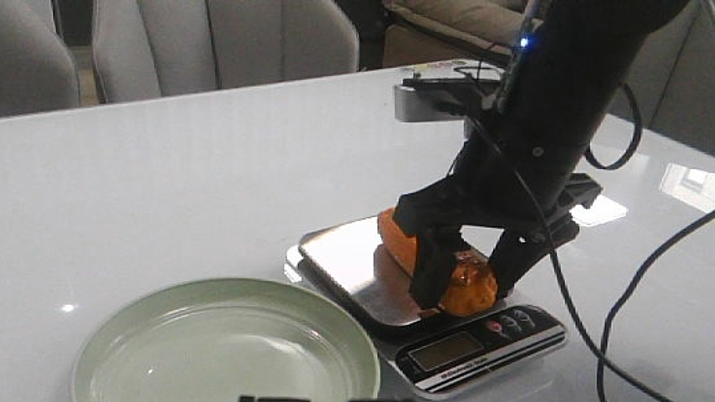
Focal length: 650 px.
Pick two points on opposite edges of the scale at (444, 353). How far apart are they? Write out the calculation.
Real span: about 20.3 cm
Edges: (291, 248), (511, 368)
Apparent span = sqrt((511 - 291)^2 + (368 - 248)^2) = 251 px
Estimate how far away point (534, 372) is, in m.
0.49
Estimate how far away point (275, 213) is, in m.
0.66
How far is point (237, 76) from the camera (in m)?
1.24
